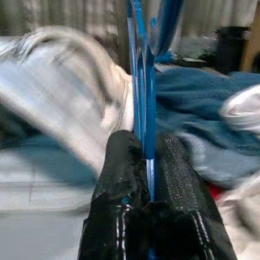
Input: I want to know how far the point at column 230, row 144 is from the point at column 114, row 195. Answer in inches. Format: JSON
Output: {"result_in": 8}
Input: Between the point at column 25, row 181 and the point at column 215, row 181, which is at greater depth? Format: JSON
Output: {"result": "point at column 25, row 181"}
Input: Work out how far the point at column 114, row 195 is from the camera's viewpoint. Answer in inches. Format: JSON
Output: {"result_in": 2}
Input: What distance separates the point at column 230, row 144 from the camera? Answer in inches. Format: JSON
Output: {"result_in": 9}
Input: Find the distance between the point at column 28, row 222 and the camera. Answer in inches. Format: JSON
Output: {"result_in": 9}
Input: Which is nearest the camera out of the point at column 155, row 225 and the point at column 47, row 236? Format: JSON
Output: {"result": "point at column 155, row 225"}
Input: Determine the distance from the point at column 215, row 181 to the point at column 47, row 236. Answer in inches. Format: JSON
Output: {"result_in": 6}
